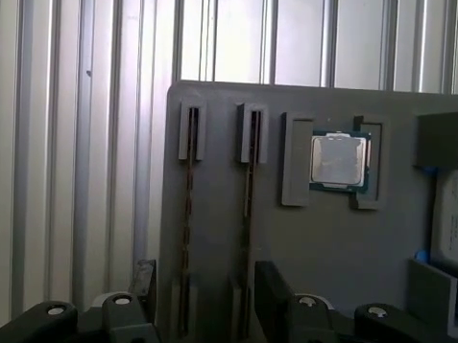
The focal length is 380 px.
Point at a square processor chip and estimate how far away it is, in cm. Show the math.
Location: (339, 152)
Endpoints: (338, 190), (341, 131)
Apparent size = √((341 - 338)² + (190 - 131)²) = 59 px
Actual size ≈ 3.7 cm
Distance = focal length · actual size / apparent size = 380 · 3.7 / 59 = 23.8 cm
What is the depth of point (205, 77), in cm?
24.4
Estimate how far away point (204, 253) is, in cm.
24.0
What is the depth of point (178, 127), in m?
0.24
